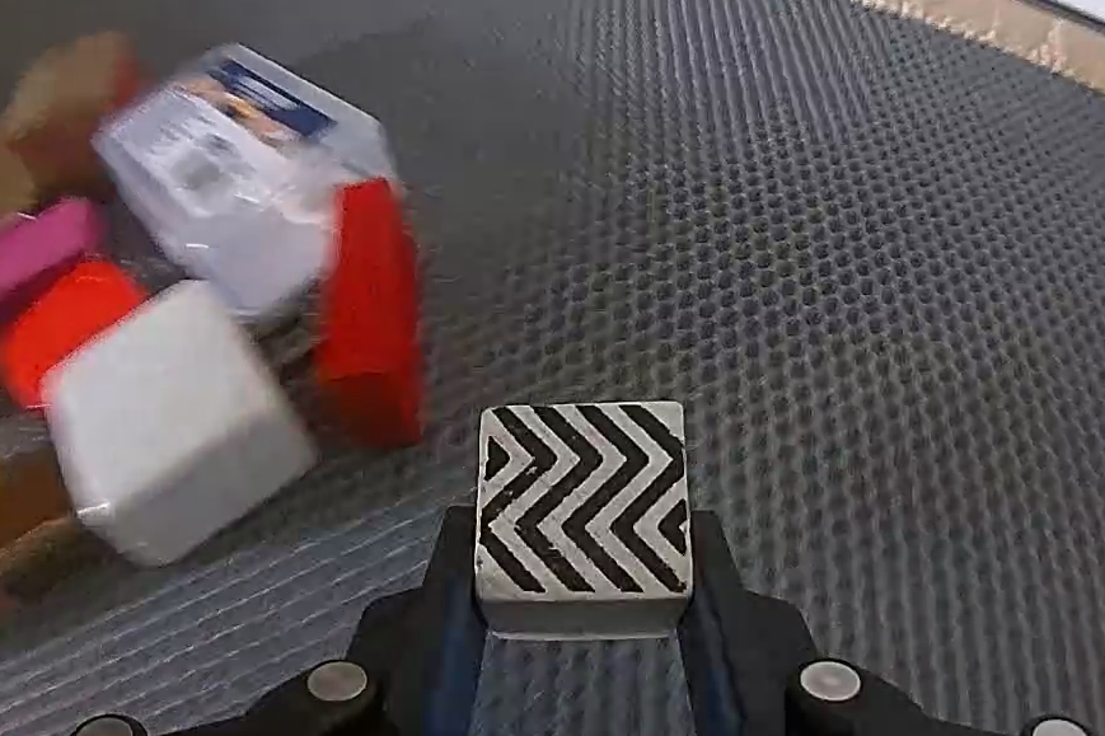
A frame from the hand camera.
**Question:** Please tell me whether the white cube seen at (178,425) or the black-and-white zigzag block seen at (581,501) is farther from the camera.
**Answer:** white cube

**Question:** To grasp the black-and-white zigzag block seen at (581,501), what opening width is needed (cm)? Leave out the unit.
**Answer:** 3.0

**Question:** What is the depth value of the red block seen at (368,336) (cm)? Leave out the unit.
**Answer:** 16.6

